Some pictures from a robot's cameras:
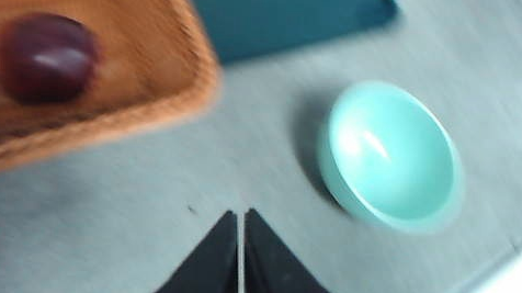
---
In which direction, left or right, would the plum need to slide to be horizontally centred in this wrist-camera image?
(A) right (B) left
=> (A) right
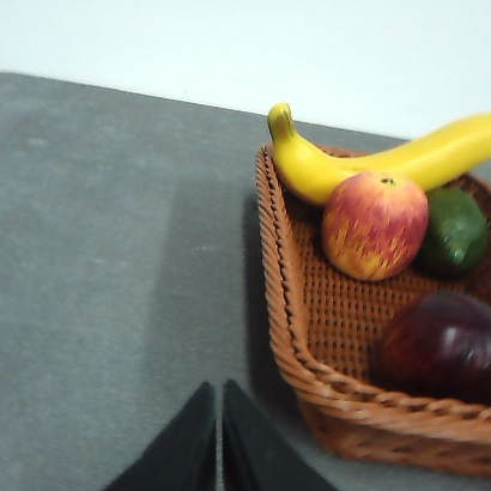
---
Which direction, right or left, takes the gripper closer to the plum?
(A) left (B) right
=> (B) right
